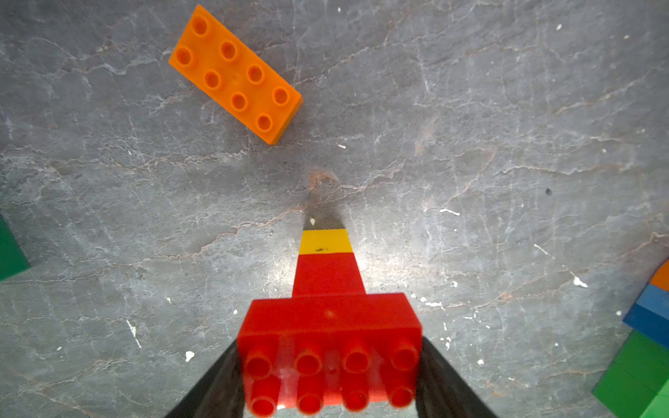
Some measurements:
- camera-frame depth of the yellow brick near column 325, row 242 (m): 0.150
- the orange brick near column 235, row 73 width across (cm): 3.2
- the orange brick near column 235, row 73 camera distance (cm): 12.4
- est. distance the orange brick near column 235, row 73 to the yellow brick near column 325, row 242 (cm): 10.3
